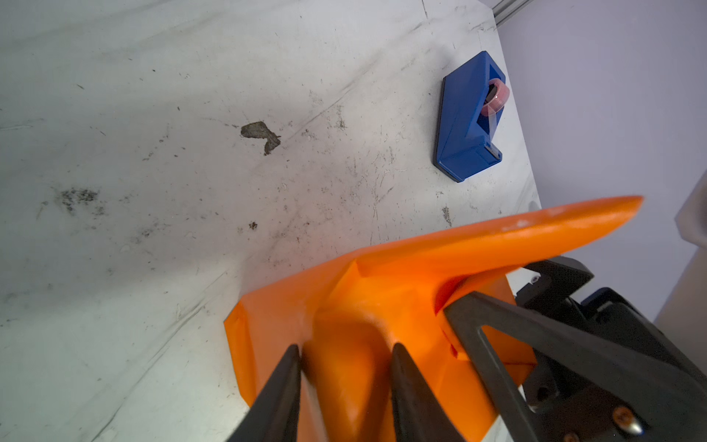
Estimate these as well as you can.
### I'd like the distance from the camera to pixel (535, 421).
approximately 0.106 m

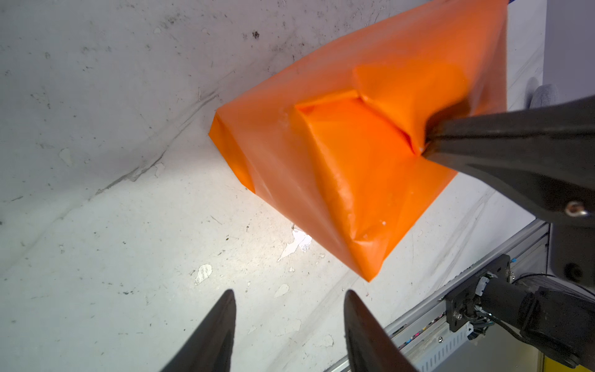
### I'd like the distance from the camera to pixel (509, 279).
approximately 0.438 m

